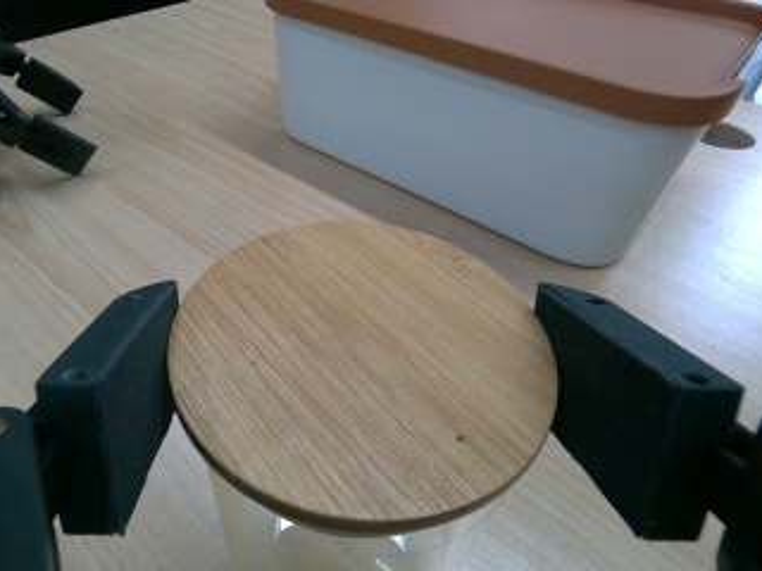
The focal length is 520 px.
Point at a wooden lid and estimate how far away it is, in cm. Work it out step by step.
Position in the image: (363, 362)
Edges: (172, 377), (553, 377)
Span in pixels = 553 - 172 = 381 px
True span ≈ 5.5 cm
Depth = focal length × true span / span in pixels = 520 × 5.5 / 381 = 7.5 cm
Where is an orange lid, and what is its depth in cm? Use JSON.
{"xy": [641, 58], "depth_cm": 24.7}
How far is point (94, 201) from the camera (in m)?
0.309
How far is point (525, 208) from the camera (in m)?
0.267
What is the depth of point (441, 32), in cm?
24.7
